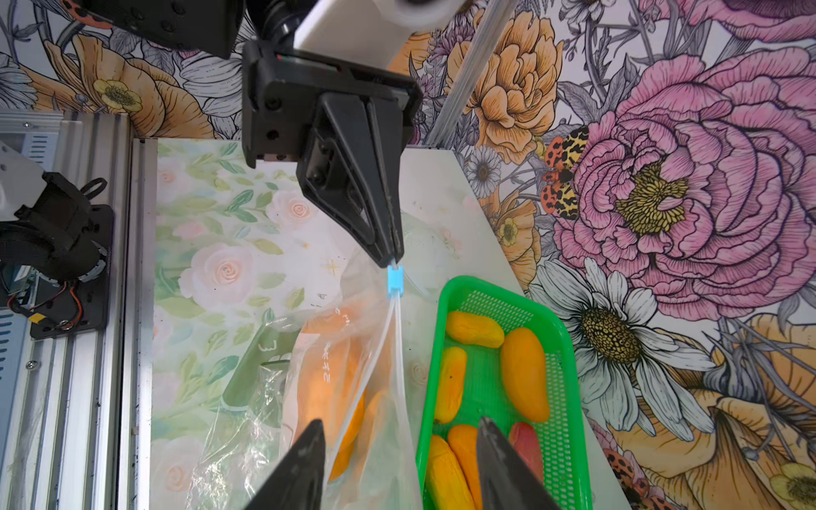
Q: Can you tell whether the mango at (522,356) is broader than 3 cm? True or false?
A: true
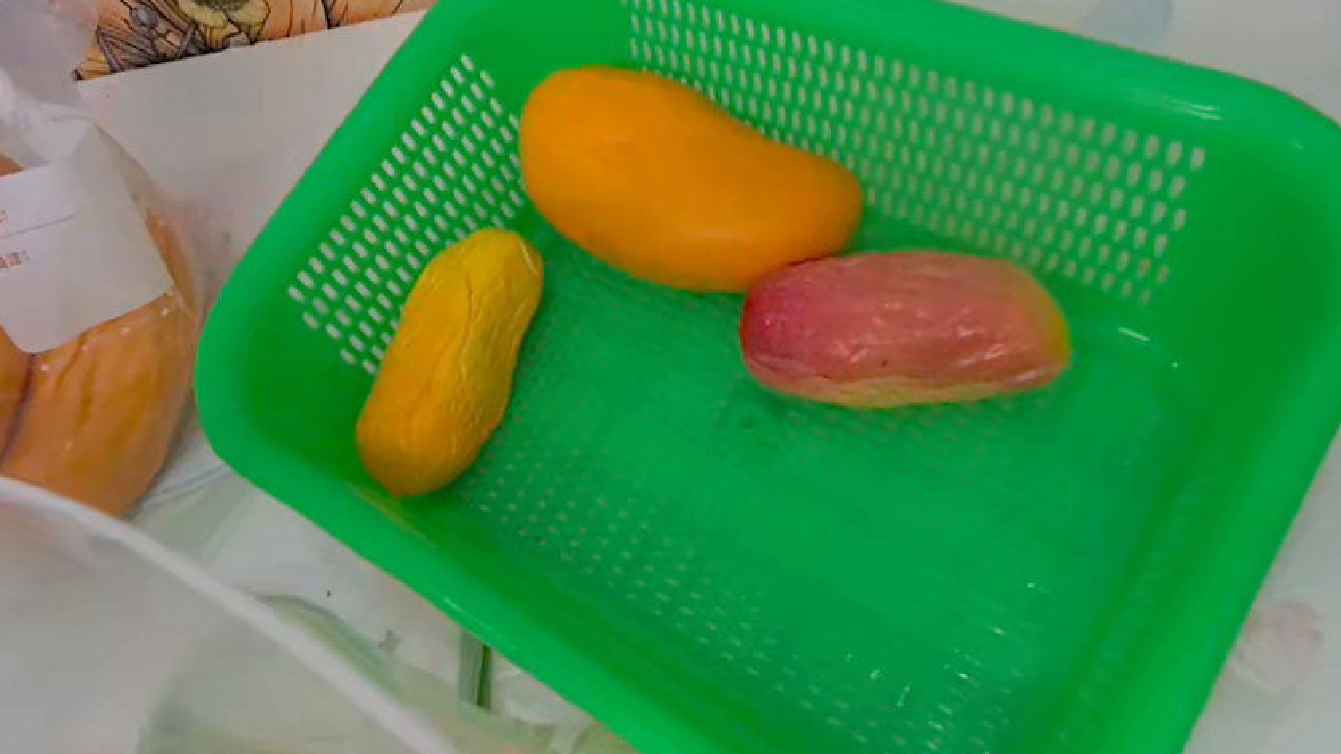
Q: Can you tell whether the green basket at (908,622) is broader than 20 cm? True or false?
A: true
